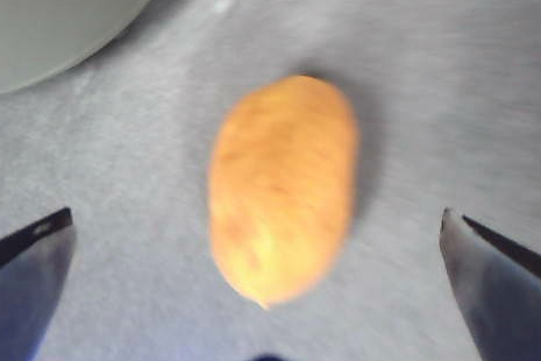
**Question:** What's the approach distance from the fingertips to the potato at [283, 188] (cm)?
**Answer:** 6.4 cm

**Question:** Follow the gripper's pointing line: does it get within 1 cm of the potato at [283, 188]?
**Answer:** no

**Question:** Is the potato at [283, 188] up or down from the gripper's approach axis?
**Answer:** down

